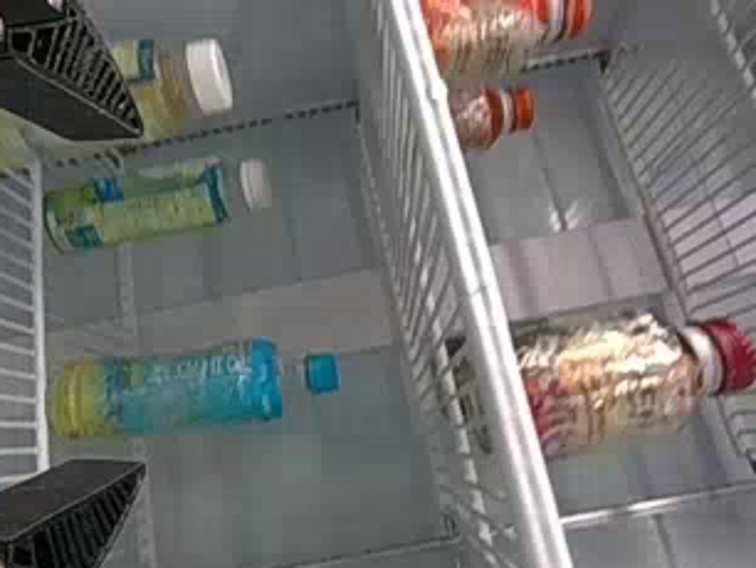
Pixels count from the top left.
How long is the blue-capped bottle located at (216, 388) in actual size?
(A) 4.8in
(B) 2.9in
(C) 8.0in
C
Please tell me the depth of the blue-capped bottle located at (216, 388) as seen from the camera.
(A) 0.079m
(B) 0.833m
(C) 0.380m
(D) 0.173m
C
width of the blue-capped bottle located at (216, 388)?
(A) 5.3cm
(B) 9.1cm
A
